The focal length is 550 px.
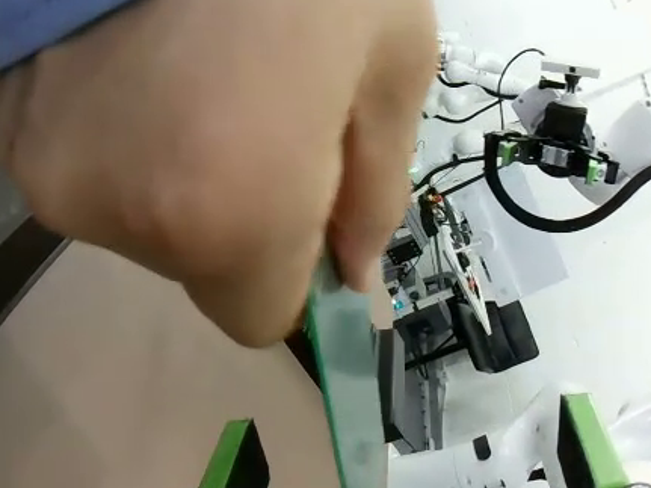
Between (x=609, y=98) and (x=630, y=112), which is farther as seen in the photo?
(x=609, y=98)

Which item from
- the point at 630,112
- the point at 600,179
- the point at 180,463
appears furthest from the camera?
the point at 630,112

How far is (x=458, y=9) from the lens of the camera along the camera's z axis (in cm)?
365.7

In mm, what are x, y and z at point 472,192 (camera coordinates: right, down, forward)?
(693, -247, 2533)

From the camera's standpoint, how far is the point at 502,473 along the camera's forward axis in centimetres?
79.8

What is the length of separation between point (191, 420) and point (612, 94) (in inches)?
170.33

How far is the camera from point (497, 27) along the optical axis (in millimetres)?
3687

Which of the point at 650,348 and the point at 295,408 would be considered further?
the point at 650,348

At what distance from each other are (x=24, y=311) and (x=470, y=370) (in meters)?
3.997

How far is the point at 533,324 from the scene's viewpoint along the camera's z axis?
12.904 feet

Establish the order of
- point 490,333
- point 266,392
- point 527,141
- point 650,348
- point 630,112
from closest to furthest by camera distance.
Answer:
point 266,392 < point 527,141 < point 630,112 < point 490,333 < point 650,348

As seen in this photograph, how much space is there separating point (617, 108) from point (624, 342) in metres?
1.843

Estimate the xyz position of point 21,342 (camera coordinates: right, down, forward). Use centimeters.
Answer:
(-16.5, 5.1, 26.2)

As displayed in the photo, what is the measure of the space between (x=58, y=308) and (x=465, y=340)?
307.2cm

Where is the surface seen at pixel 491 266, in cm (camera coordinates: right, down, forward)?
(78.2, 10.4, 250.2)

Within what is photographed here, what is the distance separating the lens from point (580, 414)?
0.119 m

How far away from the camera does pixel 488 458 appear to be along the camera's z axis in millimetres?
811

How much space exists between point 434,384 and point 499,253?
1784 millimetres

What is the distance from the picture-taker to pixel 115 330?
33.4 cm

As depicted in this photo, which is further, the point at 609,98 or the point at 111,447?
the point at 609,98

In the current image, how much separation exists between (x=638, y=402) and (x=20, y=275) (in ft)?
2.826

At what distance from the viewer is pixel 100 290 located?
0.335 meters

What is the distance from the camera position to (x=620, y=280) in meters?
3.755
